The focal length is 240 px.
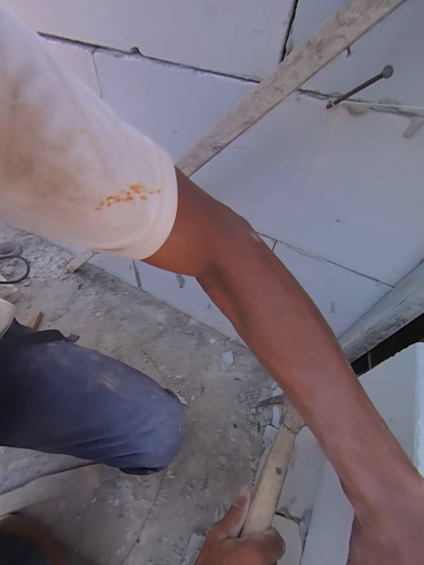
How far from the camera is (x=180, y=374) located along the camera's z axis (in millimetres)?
652

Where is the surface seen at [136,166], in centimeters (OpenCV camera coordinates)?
(-4.9, -7.6, 15.5)

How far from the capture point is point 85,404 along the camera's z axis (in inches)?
14.38

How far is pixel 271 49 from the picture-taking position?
0.900 feet

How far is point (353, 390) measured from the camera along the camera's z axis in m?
0.190

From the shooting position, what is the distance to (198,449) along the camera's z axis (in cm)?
54.4

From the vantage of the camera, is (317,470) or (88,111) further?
(317,470)

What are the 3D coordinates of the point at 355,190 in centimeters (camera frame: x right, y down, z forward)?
(18.7, -11.9, 30.5)

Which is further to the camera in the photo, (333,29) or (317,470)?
(317,470)

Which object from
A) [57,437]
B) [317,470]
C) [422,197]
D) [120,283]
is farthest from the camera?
[120,283]

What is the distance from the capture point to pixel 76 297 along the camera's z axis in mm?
769

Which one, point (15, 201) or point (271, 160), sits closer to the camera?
point (15, 201)

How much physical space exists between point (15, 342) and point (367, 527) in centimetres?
48.3

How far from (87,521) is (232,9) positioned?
2.558ft

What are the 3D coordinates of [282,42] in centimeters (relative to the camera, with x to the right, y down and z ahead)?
(7.4, -25.2, 24.7)

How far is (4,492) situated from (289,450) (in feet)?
1.807

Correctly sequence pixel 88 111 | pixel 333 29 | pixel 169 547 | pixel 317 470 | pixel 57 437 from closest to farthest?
pixel 88 111 < pixel 333 29 < pixel 57 437 < pixel 317 470 < pixel 169 547

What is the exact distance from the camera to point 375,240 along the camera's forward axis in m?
0.328

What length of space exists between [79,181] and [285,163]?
0.274 metres

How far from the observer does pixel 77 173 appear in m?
0.137

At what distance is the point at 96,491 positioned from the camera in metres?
0.473

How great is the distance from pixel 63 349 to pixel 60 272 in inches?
19.88

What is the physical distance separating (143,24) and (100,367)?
53.1cm
